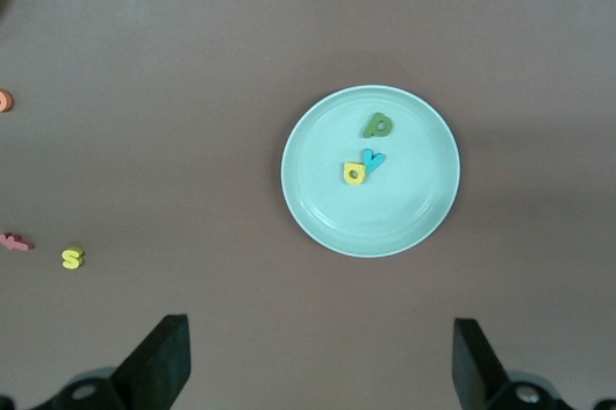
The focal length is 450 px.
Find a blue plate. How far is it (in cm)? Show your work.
Pixel: (379, 217)
Endpoints: (290, 211), (449, 131)
Span in pixels = sqrt((449 - 290)^2 + (211 - 131)^2) = 178 px
True span: about 19.8 cm
Distance from the camera = focal length * true span / span in pixels = 450 * 19.8 / 178 = 50.1 cm
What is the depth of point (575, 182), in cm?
54.0
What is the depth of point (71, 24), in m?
0.471
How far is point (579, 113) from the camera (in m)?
0.518
